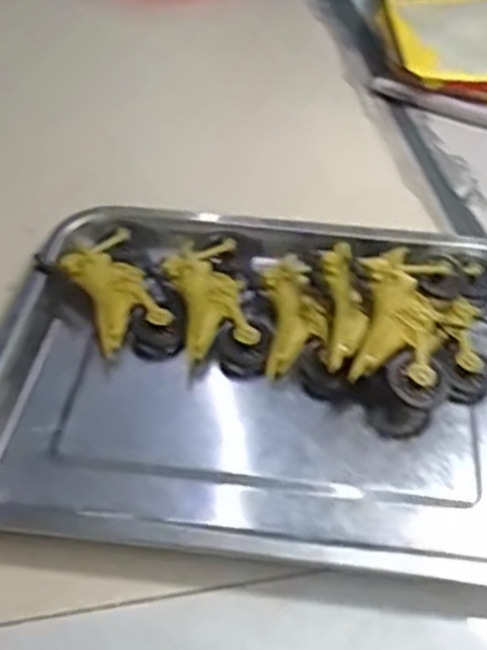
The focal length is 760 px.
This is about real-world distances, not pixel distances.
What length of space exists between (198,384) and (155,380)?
0.028 m

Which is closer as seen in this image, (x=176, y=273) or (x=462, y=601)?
(x=462, y=601)

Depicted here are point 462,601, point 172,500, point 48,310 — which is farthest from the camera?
point 48,310

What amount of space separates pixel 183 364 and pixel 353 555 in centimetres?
16.3

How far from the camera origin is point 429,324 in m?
0.473

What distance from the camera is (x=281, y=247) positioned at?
1.807ft

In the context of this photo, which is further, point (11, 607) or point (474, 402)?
point (474, 402)

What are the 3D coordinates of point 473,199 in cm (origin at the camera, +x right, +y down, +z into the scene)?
(19.0, -10.3, 62.0)

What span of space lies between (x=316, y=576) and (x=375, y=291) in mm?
175

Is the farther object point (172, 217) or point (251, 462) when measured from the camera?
point (172, 217)

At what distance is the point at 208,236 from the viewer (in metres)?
0.557

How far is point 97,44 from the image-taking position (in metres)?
0.758

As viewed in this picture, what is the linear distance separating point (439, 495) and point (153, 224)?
0.275 meters

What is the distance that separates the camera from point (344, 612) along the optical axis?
39.2 cm

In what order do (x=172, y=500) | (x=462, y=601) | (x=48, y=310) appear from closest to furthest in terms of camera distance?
(x=462, y=601) < (x=172, y=500) < (x=48, y=310)

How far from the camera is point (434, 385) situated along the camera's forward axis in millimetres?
451

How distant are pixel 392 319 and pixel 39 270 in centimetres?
24.4

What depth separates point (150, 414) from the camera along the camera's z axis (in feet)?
1.565

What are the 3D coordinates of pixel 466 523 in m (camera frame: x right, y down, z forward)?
(0.121, 0.108, 0.420)

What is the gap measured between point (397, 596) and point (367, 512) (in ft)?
0.161

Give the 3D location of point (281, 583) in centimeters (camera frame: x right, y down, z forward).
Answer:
(1.9, 13.1, 39.9)

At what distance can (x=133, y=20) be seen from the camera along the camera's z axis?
0.804m

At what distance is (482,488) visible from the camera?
17.18 inches
